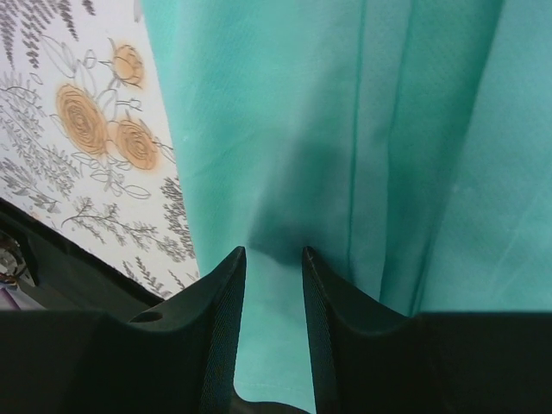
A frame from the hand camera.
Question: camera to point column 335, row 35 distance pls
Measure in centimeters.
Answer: Approx. 10.7 centimeters

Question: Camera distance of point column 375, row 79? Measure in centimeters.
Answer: Approx. 10.9 centimeters

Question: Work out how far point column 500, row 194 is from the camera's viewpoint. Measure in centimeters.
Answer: Approx. 10.7 centimeters

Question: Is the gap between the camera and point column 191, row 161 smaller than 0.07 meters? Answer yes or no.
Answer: No

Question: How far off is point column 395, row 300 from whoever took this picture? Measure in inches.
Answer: Approx. 5.7 inches

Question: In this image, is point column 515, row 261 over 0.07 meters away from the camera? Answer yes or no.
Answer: Yes

